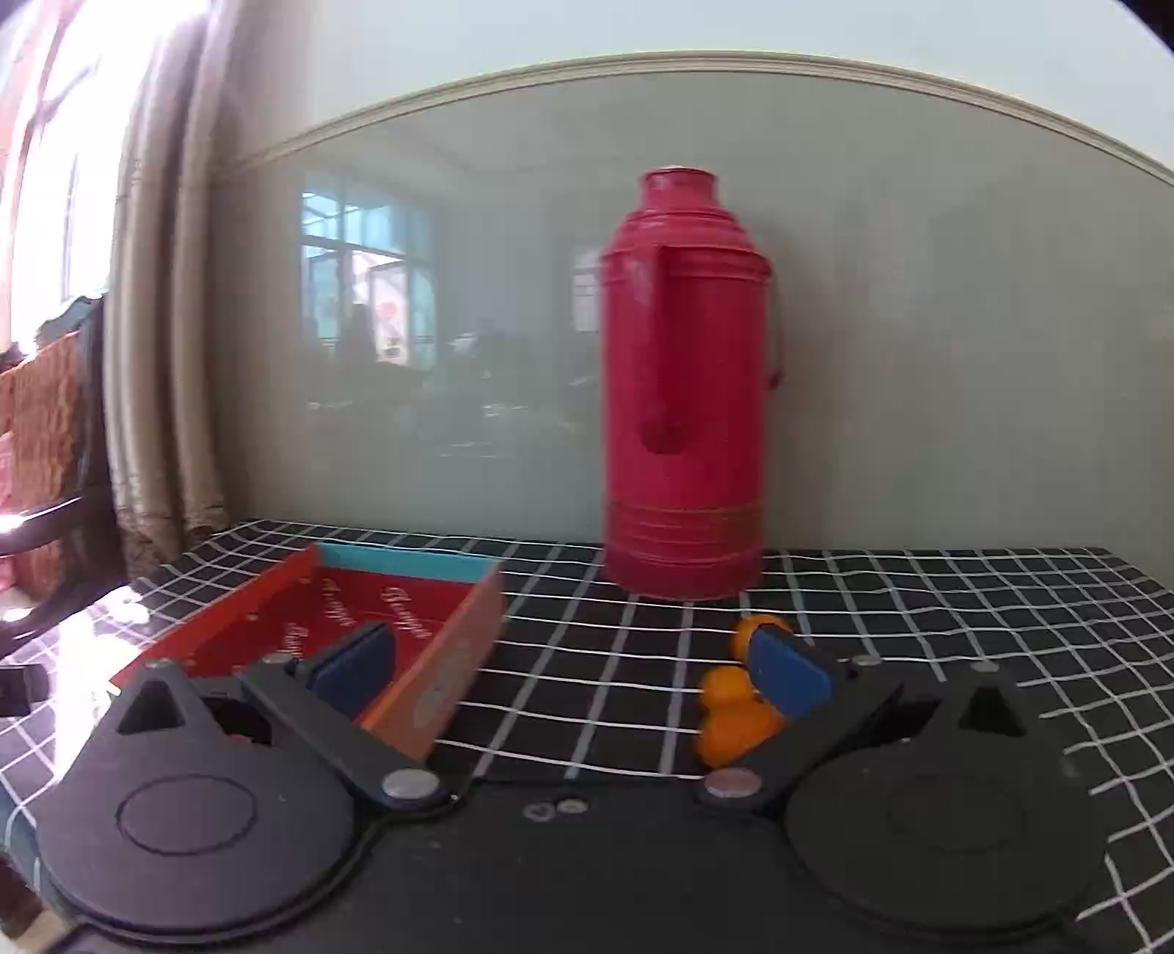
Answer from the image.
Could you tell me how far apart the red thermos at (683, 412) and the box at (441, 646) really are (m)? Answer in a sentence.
The estimated distance from the box to the red thermos is 0.25 meters.
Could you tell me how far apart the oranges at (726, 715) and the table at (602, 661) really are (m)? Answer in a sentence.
The estimated distance from the table to the oranges is 0.12 meters.
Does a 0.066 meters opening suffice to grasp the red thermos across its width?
No.
